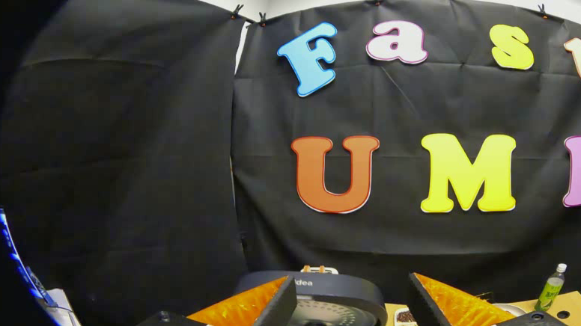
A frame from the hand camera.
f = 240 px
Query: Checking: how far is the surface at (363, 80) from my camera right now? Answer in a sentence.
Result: Measured from the camera, the surface at (363, 80) is 0.763 m away.
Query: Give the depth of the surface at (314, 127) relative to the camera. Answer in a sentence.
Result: The surface at (314, 127) lies at roughly 0.836 m from the camera.
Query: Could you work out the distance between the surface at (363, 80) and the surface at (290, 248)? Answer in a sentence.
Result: The surface at (363, 80) and the surface at (290, 248) are 0.740 m apart.
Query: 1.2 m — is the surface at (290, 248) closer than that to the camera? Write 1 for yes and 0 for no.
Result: 1
